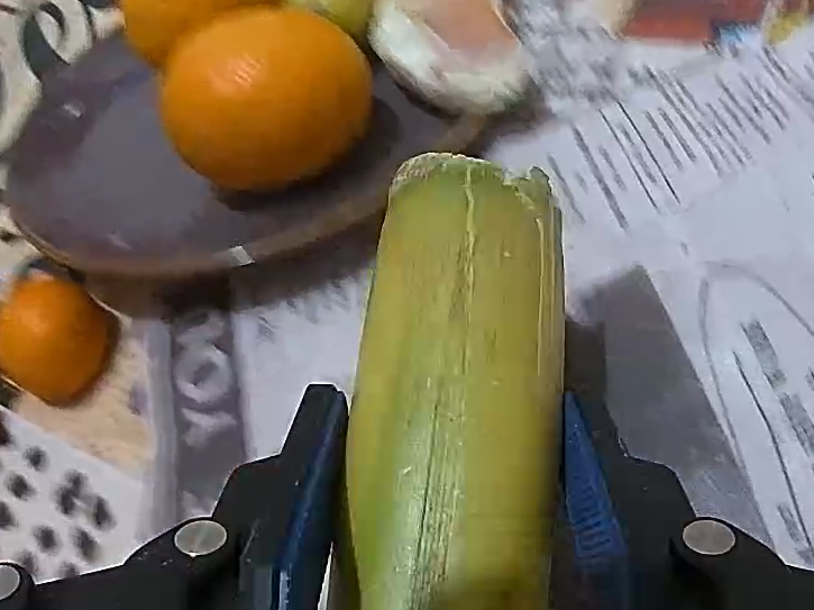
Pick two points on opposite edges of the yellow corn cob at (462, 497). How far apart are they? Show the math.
Real size ≈ 3.1 cm
Endpoints: (345, 485), (553, 507)
Size in the image = √((553 - 345)² + (507 - 485)²) = 209 px
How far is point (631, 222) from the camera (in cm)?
18.5
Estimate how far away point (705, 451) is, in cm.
14.5
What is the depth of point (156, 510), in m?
0.160
